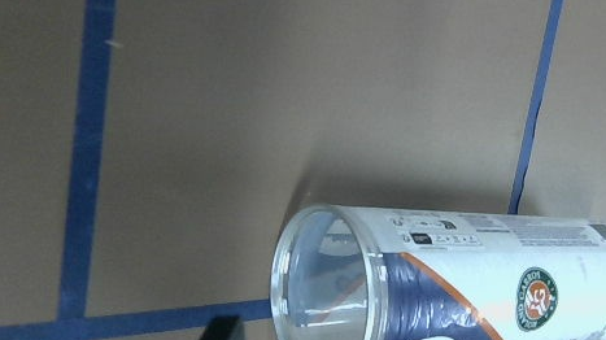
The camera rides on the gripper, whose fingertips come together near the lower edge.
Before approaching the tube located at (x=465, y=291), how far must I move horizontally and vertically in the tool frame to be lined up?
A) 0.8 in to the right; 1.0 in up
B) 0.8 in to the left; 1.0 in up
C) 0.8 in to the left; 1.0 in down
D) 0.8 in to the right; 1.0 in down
D
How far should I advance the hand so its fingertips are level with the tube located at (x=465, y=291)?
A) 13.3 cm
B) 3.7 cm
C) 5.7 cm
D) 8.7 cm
D
